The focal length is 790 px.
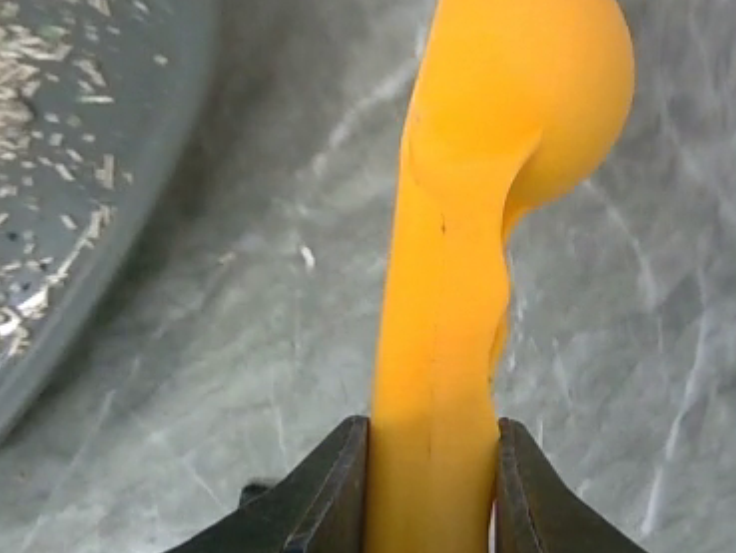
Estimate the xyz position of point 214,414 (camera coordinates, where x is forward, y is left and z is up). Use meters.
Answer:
(0.282, 0.054, -0.049)

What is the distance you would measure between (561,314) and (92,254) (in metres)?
0.163

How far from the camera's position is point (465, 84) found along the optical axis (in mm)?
158

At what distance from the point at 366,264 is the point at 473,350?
145mm

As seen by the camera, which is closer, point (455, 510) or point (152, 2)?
point (455, 510)

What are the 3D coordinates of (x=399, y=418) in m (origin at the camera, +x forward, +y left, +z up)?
(0.130, -0.005, -0.024)

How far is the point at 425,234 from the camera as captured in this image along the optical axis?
0.147 meters

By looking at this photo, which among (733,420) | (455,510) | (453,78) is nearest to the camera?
(455,510)

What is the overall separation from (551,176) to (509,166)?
0.044ft

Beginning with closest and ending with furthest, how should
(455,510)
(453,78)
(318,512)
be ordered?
1. (318,512)
2. (455,510)
3. (453,78)

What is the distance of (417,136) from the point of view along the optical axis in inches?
6.14

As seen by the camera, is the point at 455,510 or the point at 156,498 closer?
the point at 455,510

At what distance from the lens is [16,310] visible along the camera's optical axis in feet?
0.927

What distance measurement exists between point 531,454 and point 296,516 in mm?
41

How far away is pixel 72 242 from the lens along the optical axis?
28.1cm

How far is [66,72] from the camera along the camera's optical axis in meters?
0.279

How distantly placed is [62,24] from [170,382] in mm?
124

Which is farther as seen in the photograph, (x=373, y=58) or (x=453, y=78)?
(x=373, y=58)

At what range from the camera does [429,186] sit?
0.152 m

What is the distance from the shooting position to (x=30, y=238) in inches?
11.09

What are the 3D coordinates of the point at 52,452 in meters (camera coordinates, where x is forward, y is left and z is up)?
(0.287, 0.111, -0.063)

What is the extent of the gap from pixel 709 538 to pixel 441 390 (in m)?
0.194

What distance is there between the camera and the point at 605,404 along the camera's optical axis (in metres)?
0.272
